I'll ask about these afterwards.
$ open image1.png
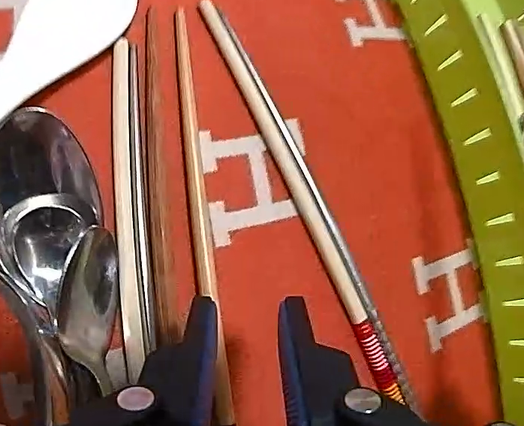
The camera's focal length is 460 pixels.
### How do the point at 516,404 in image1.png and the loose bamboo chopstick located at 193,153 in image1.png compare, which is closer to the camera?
loose bamboo chopstick located at 193,153 in image1.png

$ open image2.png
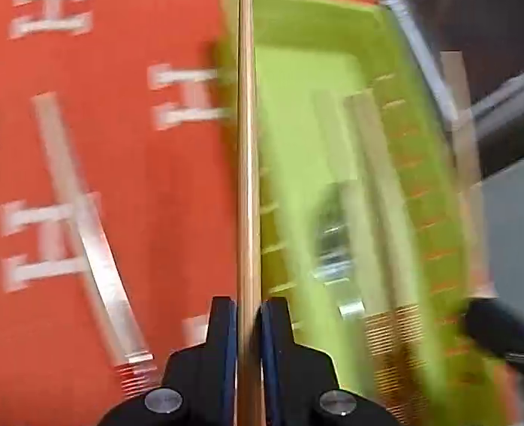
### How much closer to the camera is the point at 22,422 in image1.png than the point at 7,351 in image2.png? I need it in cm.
5.8

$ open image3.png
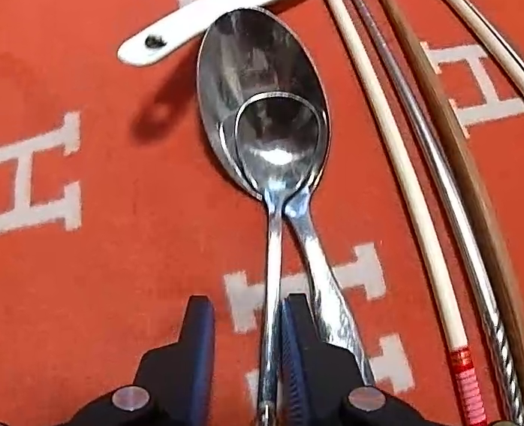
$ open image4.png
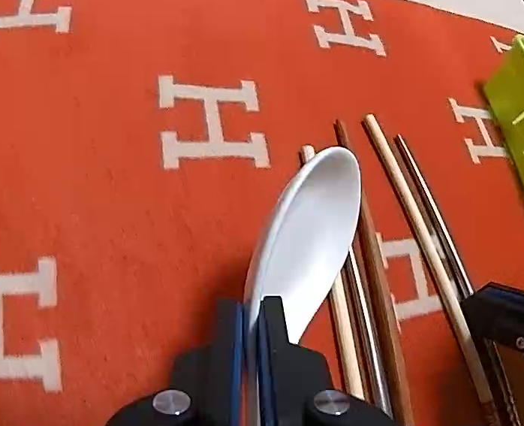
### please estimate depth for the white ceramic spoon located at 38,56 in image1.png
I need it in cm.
14.7

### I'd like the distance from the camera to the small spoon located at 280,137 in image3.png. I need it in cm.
13.9

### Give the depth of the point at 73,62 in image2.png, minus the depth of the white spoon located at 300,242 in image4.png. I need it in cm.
10.6

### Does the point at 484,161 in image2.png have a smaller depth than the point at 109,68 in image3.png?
no

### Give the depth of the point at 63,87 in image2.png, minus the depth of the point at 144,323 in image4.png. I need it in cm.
8.6

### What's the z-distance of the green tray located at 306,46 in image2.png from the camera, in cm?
31.2

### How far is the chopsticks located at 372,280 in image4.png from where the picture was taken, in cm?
19.1

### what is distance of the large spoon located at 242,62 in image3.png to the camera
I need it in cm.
13.9

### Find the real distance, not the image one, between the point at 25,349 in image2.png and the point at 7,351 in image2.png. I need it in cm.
0.9

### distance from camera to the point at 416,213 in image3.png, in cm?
13.7

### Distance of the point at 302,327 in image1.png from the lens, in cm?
10.6

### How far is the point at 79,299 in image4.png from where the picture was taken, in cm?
14.8

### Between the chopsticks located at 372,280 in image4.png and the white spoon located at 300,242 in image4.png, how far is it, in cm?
6.5

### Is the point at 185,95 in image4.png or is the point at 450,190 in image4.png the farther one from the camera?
point at 450,190 in image4.png

